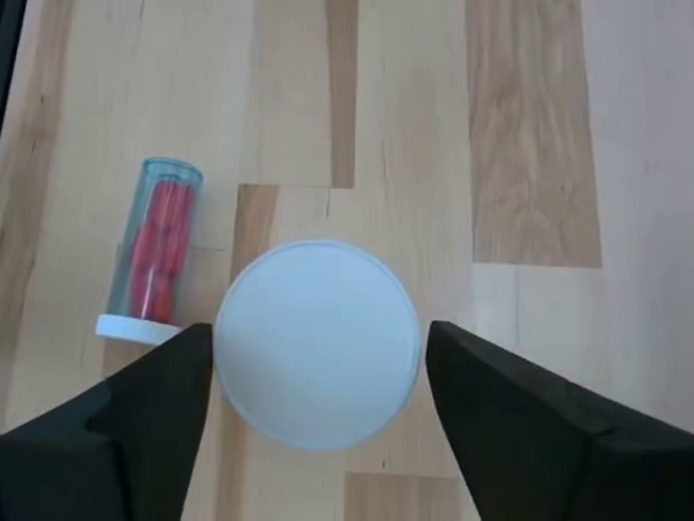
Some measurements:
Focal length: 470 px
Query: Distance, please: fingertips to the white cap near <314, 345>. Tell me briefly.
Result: From the fingertips, the distance to the white cap near <314, 345> comes to 1 centimeter.
